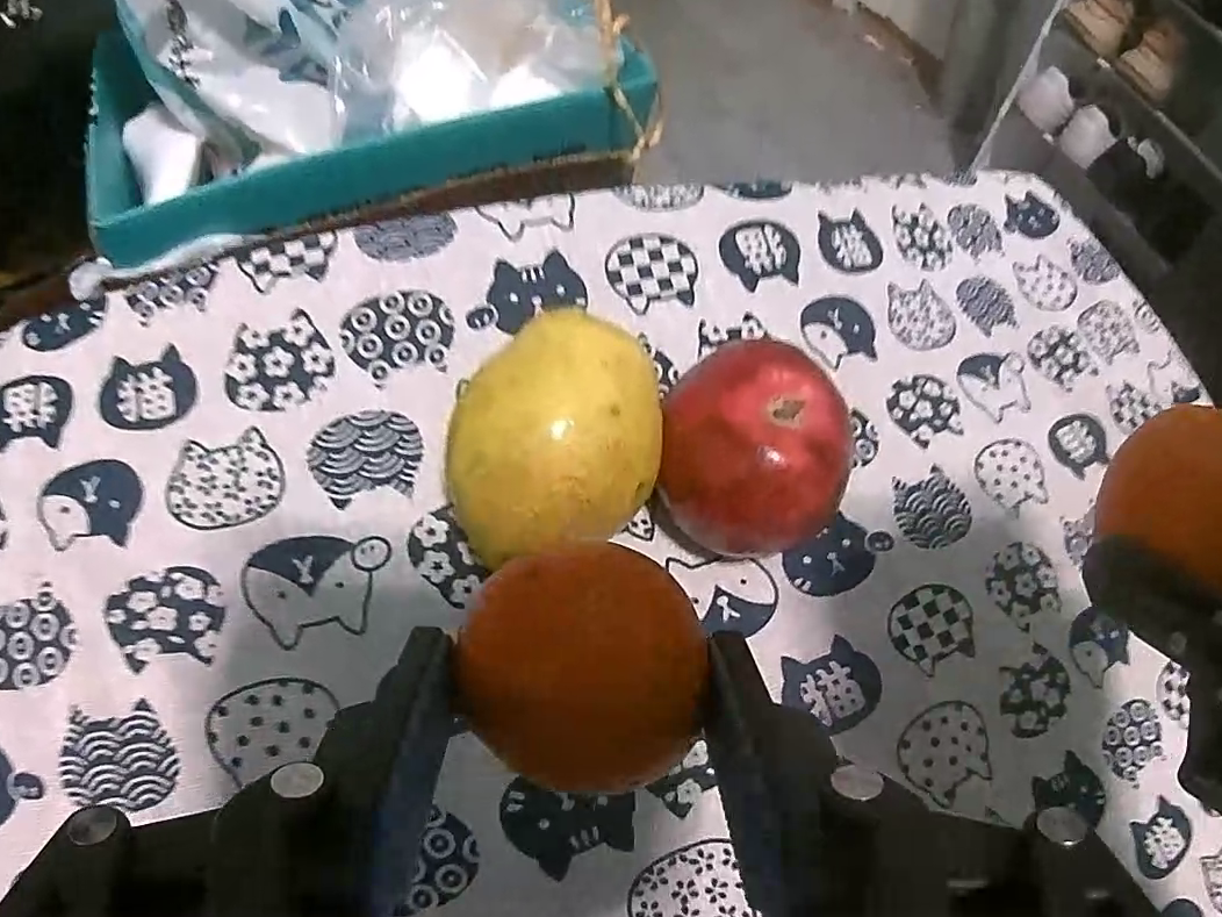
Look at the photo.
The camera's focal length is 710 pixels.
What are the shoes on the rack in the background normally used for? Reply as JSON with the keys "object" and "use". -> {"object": "shoes", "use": "worn on the feet to protect them while walking"}
Would you mind estimating how wide the small round orange tangerine at (581,663) is (millimeters)? Leave out the unit. -> 40
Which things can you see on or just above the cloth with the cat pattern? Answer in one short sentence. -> I can see a yellow fruit, a shiny red fruit, two round orange fruits and a teal box holding plastic bags.
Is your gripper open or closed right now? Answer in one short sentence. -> It is partly open, with its two jaws on either side of a round orange fruit.
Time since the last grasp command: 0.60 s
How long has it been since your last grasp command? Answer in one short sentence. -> It has been 0.60 s since my last grasp command.
